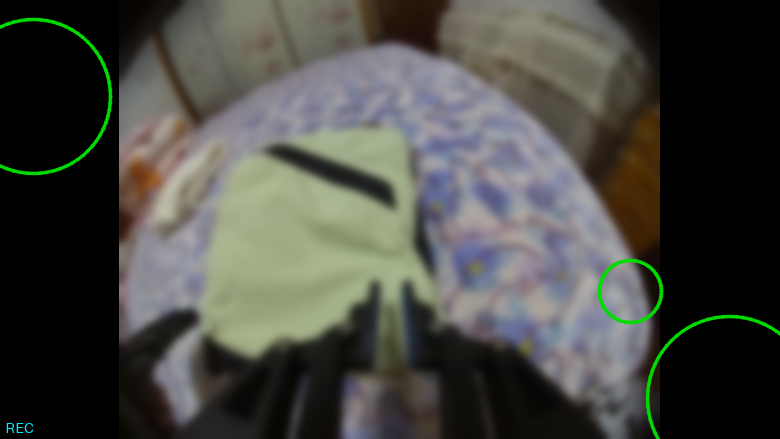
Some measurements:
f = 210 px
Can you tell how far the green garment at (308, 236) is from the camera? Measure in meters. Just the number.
0.192
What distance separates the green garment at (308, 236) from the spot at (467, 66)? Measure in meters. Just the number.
1.398
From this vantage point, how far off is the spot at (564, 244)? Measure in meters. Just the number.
0.168
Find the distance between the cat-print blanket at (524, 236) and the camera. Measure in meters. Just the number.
0.185
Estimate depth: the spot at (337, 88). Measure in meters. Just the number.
0.479
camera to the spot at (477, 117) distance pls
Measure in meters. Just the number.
0.296
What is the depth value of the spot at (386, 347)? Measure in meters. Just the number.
0.144
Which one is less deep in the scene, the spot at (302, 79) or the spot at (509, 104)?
spot at (509, 104)
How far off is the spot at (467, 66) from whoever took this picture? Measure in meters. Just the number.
0.918
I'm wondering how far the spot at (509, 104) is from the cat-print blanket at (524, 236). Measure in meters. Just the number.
0.311
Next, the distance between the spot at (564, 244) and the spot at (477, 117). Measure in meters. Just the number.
0.253
